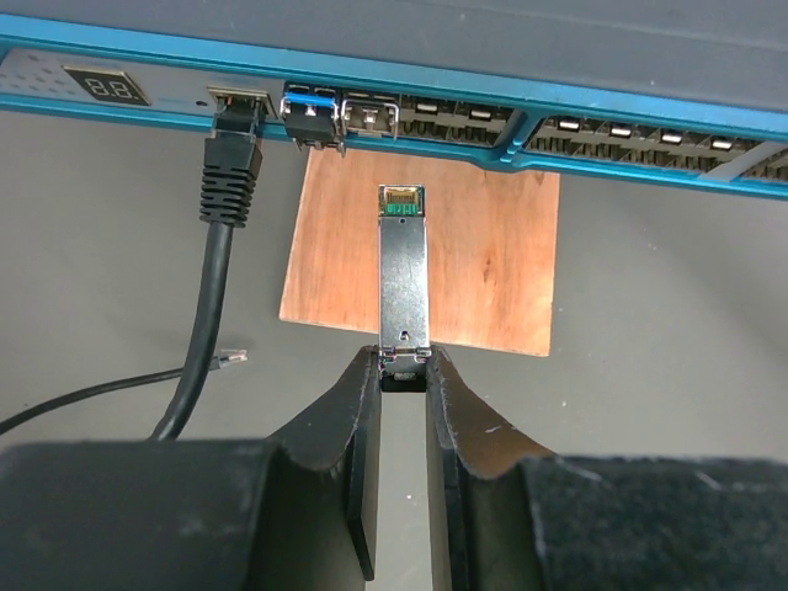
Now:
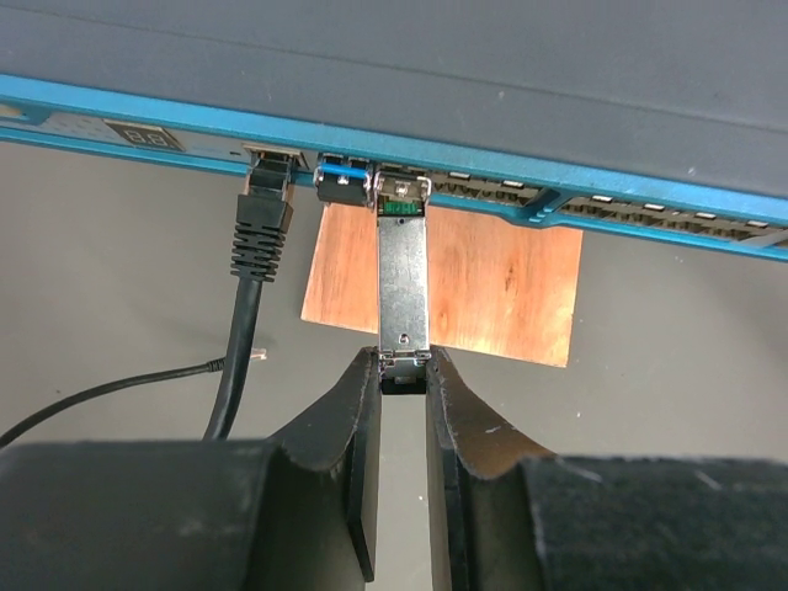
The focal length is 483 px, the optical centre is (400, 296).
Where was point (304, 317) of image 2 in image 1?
[282, 315]
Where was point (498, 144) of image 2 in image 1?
[462, 64]
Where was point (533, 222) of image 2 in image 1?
[504, 162]
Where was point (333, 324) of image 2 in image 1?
[311, 322]
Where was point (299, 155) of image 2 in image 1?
[266, 98]
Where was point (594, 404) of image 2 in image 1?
[579, 390]
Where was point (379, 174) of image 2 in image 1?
[346, 102]
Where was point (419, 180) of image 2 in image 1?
[386, 107]
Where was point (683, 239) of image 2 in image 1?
[653, 175]
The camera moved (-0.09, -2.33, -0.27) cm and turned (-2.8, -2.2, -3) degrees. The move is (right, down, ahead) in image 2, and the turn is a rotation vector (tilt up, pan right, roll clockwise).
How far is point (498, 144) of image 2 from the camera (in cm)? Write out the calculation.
In image 1: (462, 64)
Lens distortion: small
Without the rotation = (462, 64) rotated by (2.8, 2.2, 3) degrees = (496, 37)
Disparity in y = 37 − 144 = -107 px
Pixels from centre = 37 − 296 = -259 px
Depth = (focal length × move down − pixels from centre × move ahead) / disparity = (483 × (-2.33) − (-259) × (-0.27)) / (-107) = (-1125.39 − 69.93) / (-107) = -1195.32 / (-107) = 11.2 cm
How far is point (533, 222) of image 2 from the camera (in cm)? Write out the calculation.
In image 1: (504, 162)
Lens distortion: small
Without the rotation = (504, 162) rotated by (2.8, 2.2, 3) degrees = (533, 141)
Disparity in y = 141 − 222 = -81 px
Pixels from centre = 141 − 296 = -155 px
Depth = (focal length × move down − pixels from centre × move ahead) / disparity = (483 × (-2.33) − (-155) × (-0.27)) / (-81) = (-1125.39 − 41.85) / (-81) = -1167.24 / (-81) = 14.4 cm
